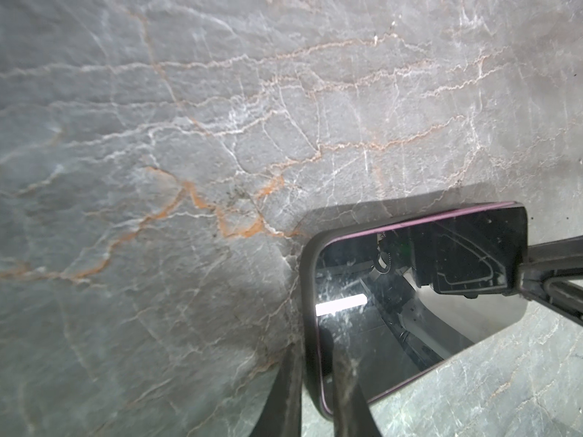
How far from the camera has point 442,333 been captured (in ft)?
0.385

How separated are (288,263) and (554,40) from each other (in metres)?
0.291

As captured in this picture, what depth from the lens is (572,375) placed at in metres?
0.207

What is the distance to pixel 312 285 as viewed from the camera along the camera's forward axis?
3.70 inches

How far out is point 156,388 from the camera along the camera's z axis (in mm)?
85

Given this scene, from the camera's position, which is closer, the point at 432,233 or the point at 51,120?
the point at 51,120

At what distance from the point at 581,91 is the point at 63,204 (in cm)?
38.8

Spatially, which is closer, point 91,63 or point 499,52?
point 91,63

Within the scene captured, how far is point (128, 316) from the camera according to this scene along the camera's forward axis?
0.267ft

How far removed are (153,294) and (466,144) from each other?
177mm

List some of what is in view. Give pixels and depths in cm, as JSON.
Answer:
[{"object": "dark phone case", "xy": [306, 302], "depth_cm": 9.9}]

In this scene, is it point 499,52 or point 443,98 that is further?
point 499,52

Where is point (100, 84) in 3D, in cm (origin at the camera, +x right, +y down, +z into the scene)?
(-5.5, -3.7, 7.8)

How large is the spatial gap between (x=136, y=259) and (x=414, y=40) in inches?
6.22

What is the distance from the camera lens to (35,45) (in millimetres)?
73

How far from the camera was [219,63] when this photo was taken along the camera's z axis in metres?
0.089

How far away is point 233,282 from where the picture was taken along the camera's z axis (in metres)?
0.092

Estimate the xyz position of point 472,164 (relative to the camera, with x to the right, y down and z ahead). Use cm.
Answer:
(11.7, -3.2, 14.4)
